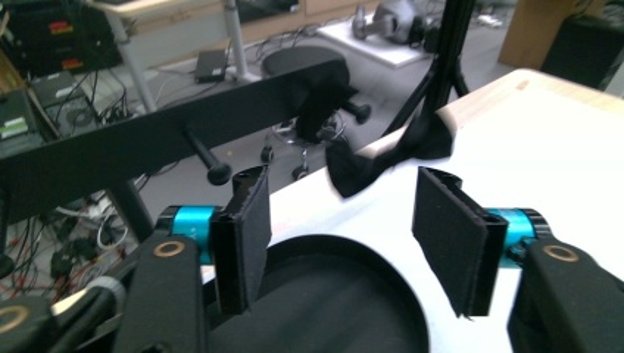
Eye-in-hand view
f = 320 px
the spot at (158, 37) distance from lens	1.51 meters.
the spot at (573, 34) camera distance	1.72 meters.
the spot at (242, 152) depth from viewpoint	1.55 meters.
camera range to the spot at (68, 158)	0.12 meters.
